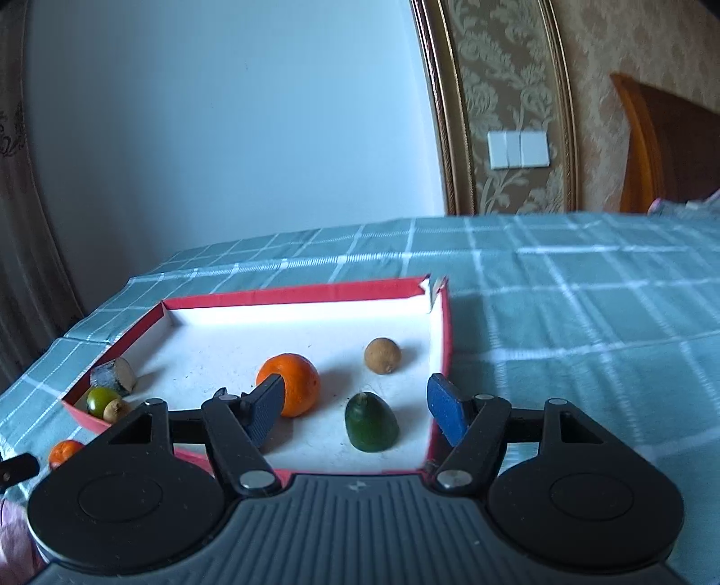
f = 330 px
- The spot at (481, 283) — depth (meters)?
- 0.342 m
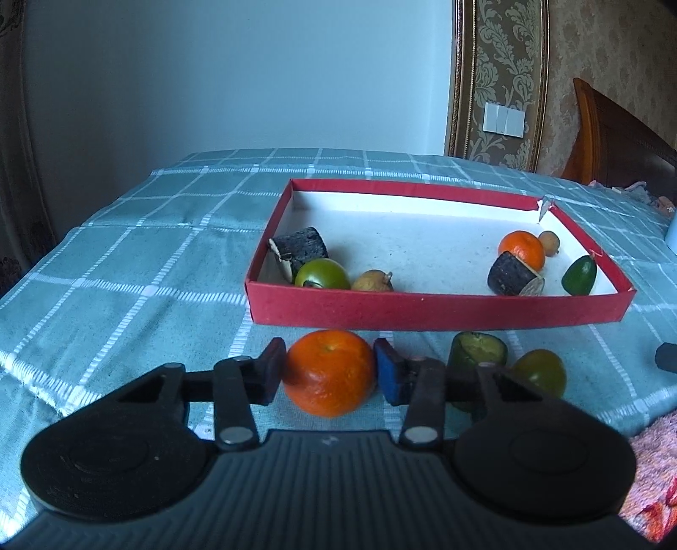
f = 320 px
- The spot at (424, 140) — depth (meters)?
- 0.863 m
